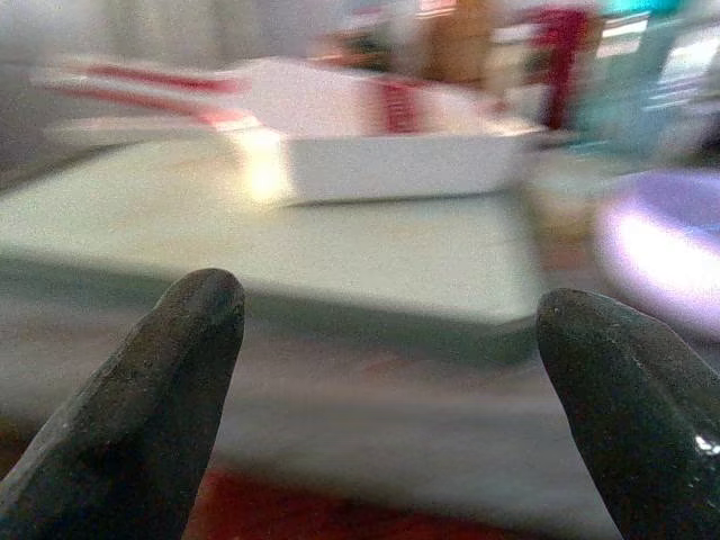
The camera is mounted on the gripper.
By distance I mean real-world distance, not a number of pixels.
Straight-line distance, the spot at pixel x=554, y=333 to the spot at pixel x=687, y=478: 3.6 cm.
Straight-line distance, the spot at pixel x=495, y=412 to the spot at pixel x=187, y=407: 15.8 cm.
Straight-line distance, the spot at pixel x=222, y=379 to the spot at pixel x=615, y=289: 25.6 cm.
As for the spot at pixel x=687, y=478 and the spot at pixel x=222, y=379, the farther away is the spot at pixel x=222, y=379.
